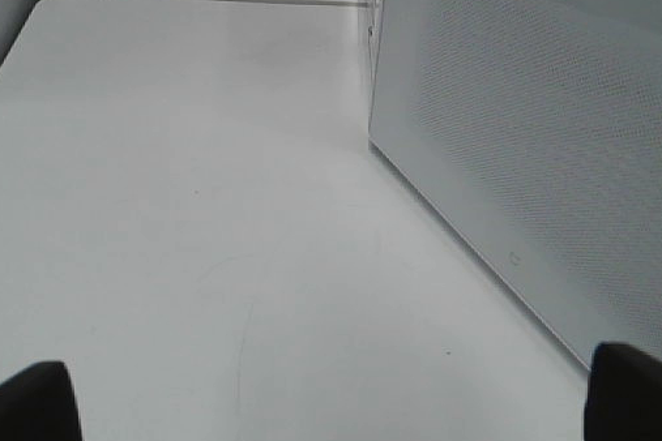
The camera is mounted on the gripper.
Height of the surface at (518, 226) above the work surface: 6 cm.
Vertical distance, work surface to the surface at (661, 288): 10 cm.
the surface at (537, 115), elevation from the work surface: 14 cm.
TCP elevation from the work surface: 24 cm.
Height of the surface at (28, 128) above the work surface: 0 cm.
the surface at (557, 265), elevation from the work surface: 6 cm.
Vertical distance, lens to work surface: 36 cm.
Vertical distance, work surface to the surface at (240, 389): 0 cm.
